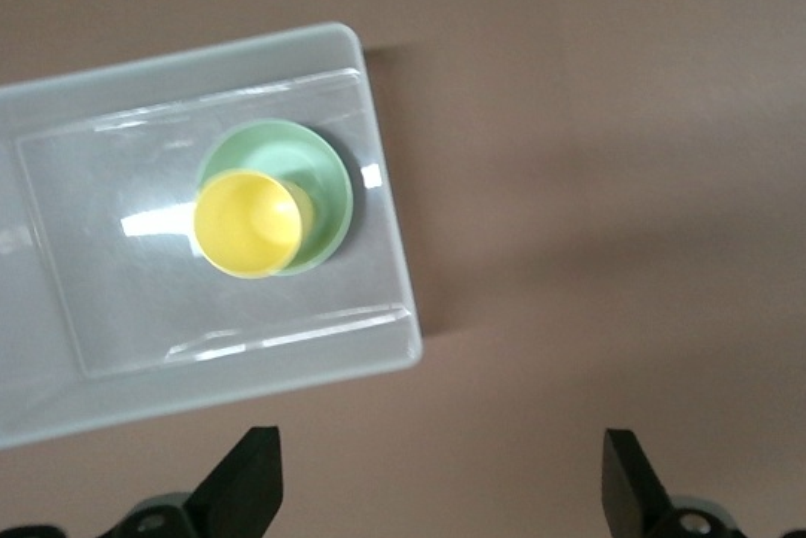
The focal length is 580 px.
The gripper is lined up with the mint-green bowl at [280, 148] once it moves 0.156 m to the left and 0.117 m up.
In the eye-in-hand camera, the up/down gap between the gripper's aim and the yellow cup at [254, 219] is 0.058 m up.
Horizontally, the yellow cup at [254, 219] is offset from the gripper to the left.
Counting only the direction the gripper points, the yellow cup at [254, 219] is ahead of the jaw tips by 0.311 m.
Depth-wise, along the approach, the mint-green bowl at [280, 148] lies in front of the fingers by 0.329 m.
